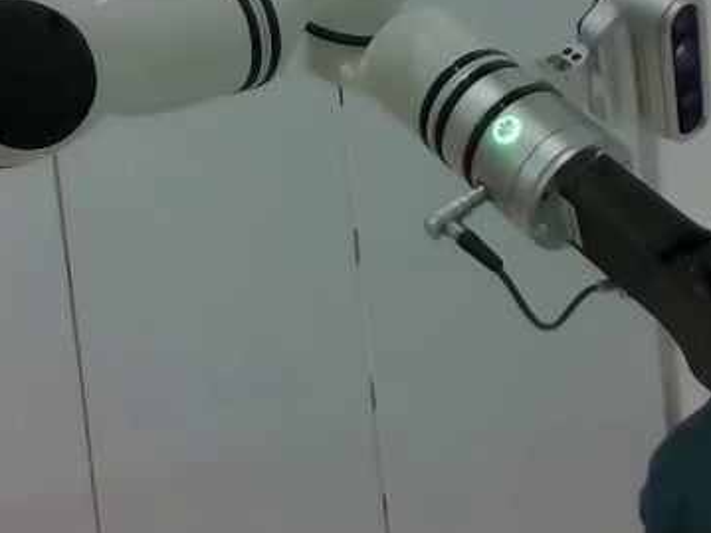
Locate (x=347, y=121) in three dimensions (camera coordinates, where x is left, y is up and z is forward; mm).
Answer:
(10, 183, 1511)

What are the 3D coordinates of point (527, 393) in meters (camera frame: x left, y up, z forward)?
(-0.221, -0.162, 1.547)

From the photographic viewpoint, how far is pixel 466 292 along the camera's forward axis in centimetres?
153.5

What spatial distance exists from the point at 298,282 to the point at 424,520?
0.350m

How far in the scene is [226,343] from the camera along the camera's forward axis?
1549 mm

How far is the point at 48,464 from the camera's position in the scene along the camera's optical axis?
61.43 inches

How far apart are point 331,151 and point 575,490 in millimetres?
535

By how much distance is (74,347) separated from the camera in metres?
1.545

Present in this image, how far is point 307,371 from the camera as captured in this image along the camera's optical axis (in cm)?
155.4

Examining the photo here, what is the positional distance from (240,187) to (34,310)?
1.003 feet

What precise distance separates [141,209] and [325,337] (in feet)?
0.944

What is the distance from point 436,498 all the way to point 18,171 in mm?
679

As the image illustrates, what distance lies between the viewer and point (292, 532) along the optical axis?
5.179 feet

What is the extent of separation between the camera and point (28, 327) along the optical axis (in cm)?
154.2

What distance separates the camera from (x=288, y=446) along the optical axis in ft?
5.135

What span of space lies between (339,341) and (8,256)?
0.434 m

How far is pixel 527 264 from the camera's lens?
1.524 metres

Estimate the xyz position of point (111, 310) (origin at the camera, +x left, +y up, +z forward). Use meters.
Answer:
(0.312, -0.056, 1.542)
